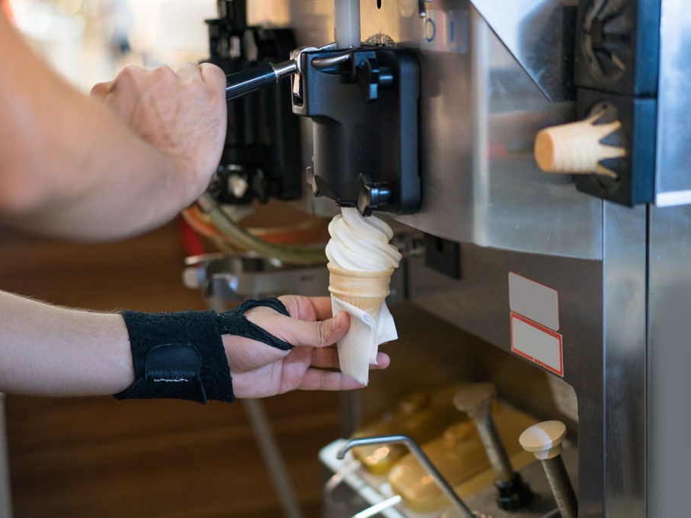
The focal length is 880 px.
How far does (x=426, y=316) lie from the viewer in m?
1.17

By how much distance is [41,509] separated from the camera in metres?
2.26

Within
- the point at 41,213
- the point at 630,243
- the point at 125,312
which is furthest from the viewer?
the point at 125,312

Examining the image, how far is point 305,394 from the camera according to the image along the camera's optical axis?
2518 millimetres

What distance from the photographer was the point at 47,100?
51 cm

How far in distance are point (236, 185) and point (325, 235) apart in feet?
0.93

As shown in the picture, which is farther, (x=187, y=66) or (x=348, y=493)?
(x=348, y=493)

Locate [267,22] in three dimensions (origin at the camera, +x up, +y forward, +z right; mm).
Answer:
(261, 975, -86)

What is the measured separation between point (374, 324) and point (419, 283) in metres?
0.21

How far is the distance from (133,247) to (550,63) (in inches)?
82.5

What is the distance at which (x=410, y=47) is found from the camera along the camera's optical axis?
659 mm

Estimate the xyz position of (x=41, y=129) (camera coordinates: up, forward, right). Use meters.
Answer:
(0.07, 0.50, -0.17)

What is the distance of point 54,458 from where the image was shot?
234 cm

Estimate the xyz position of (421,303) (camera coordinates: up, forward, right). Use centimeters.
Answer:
(-5, 96, 8)

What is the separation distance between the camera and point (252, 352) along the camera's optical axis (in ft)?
2.87

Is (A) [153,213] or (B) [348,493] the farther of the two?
(B) [348,493]

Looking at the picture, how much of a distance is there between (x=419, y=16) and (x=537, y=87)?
0.35ft

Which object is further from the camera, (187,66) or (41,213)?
(187,66)

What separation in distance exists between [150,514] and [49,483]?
0.30 meters

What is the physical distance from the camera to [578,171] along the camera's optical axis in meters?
0.57

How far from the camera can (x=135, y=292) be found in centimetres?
256

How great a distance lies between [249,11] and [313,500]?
5.12 ft

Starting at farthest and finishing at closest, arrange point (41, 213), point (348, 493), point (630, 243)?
point (348, 493)
point (630, 243)
point (41, 213)
